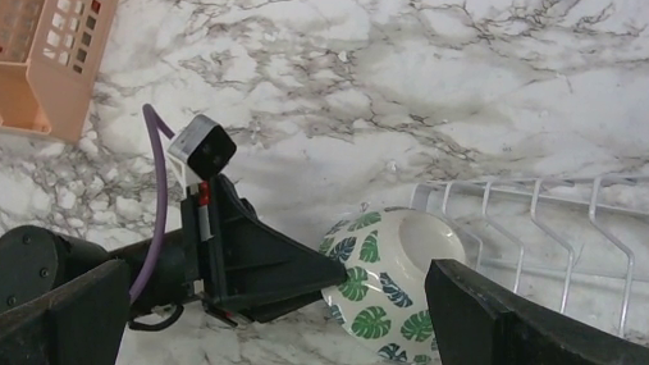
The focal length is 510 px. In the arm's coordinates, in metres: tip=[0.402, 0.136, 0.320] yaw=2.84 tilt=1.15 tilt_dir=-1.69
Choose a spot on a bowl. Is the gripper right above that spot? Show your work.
Bowl: pixel (388, 274)
Going straight down, the gripper lands at: (396, 298)
Offset right in the picture ≈ -0.003 m
Offset up in the picture ≈ 0.016 m
Picture right, in the arm's axes = (cos(yaw), sin(yaw)) = (cos(2.84), sin(2.84)) = (-0.955, 0.297)
Picture up, in the arm's axes = (-sin(yaw), cos(yaw)) = (-0.297, -0.955)
Move = offset right × picture right + offset up × picture up = -0.003 × (-0.955, 0.297) + 0.016 × (-0.297, -0.955) = (-0.002, -0.016) m
New position = tip + move = (0.402, 0.136) + (-0.002, -0.016) = (0.400, 0.120) m
Length of the move = √((-0.002)² + (-0.016)²) = 0.016 m
Lined up (within 0.02 m)? 0.016 < 0.02, so yes
